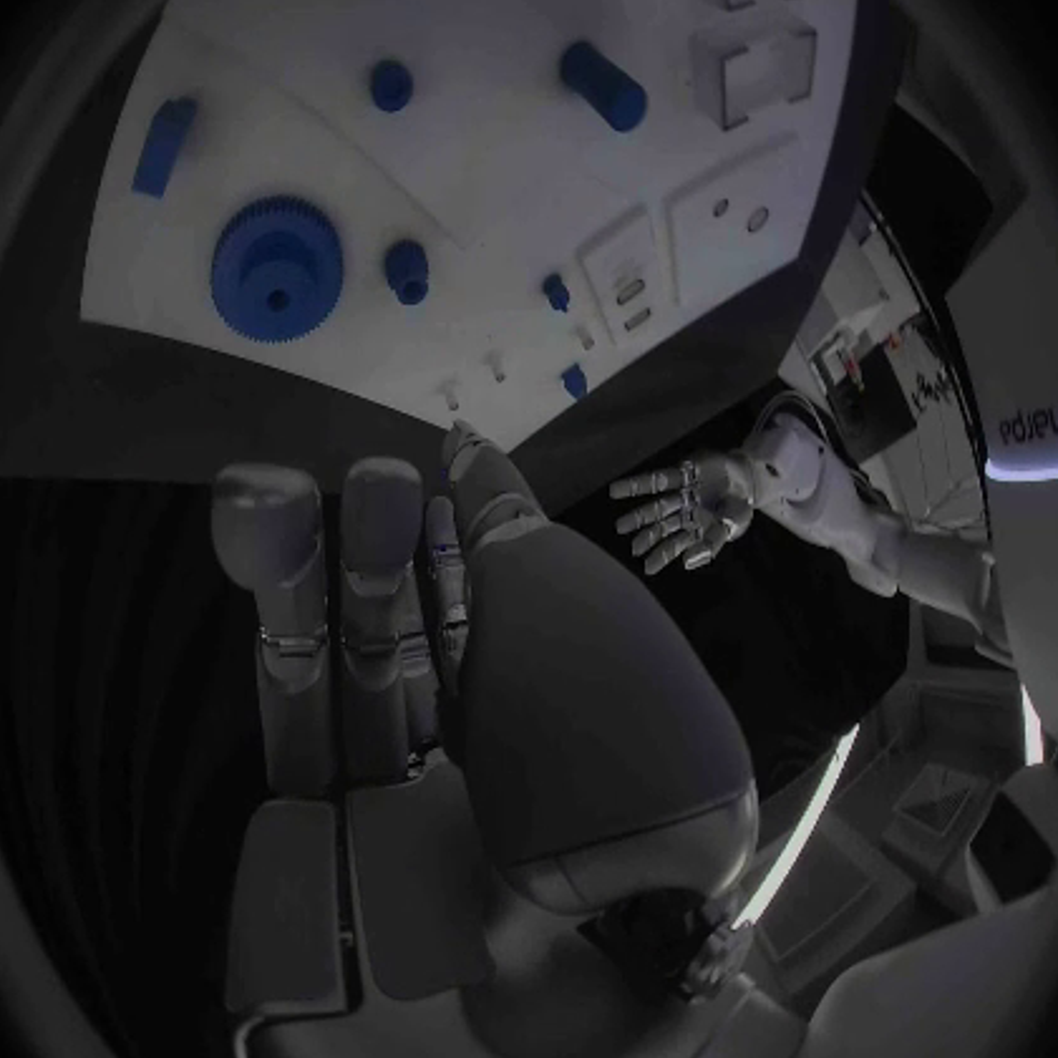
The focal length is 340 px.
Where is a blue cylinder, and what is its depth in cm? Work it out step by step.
Position in the image: (406, 265)
Opposite edges: (405, 240), (405, 303)
Size in pixels = 303 - 240 = 63 px
Actual size: about 2.7 cm
Depth = focal length * actual size / size in pixels = 340 * 2.7 / 63 = 14.6 cm
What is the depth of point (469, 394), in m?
0.277
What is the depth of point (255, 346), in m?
0.141
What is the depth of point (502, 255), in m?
0.170
